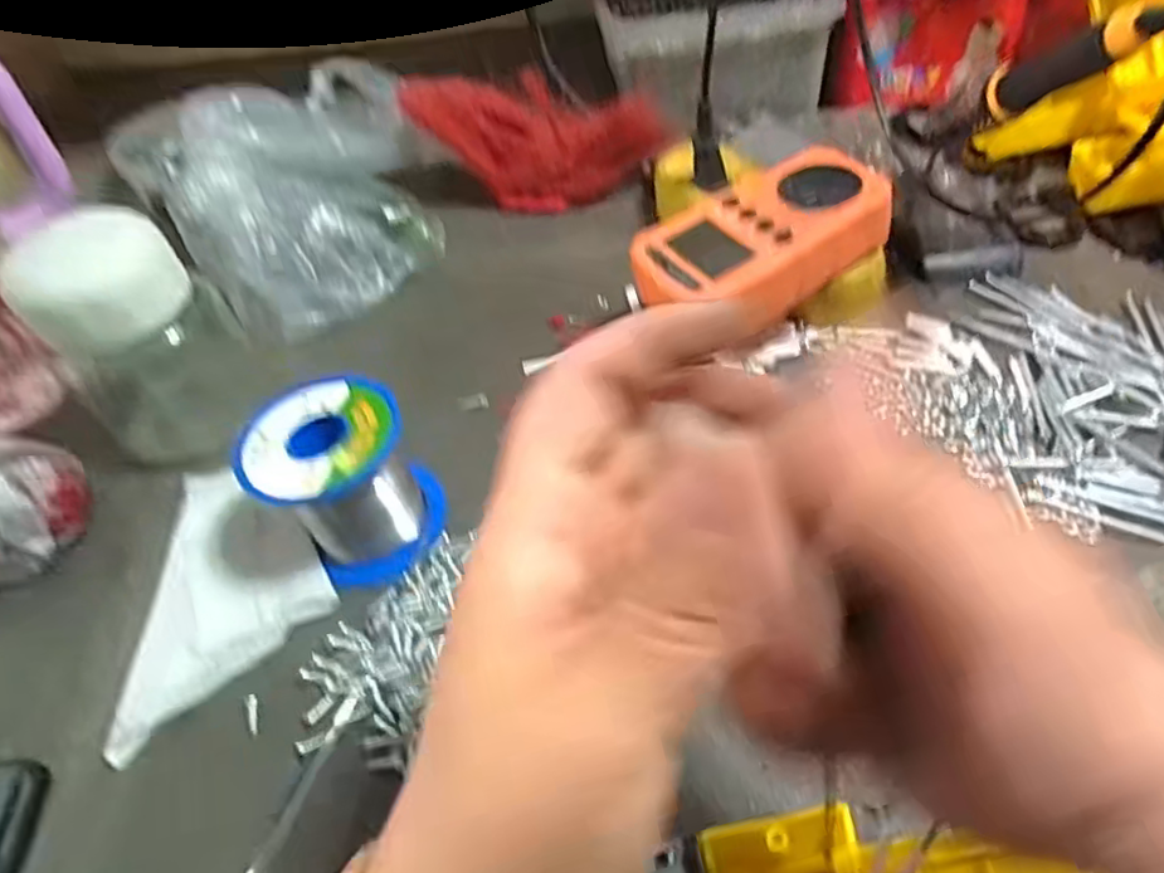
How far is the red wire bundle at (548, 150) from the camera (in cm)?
51.1
